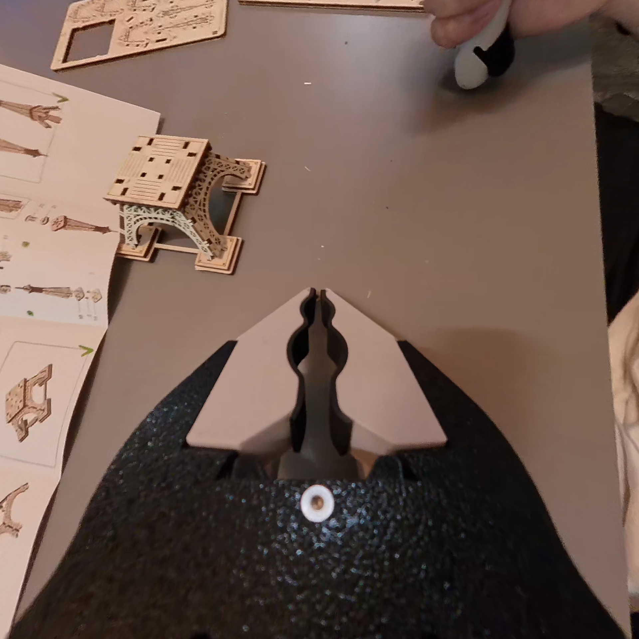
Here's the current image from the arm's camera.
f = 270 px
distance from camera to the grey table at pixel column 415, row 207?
~16.2cm

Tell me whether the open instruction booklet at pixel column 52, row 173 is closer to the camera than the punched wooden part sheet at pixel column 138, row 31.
yes

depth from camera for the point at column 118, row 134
~19.7cm

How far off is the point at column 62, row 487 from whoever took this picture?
~14.9cm

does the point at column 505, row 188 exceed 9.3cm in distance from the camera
yes

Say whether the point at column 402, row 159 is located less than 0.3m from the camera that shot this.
yes

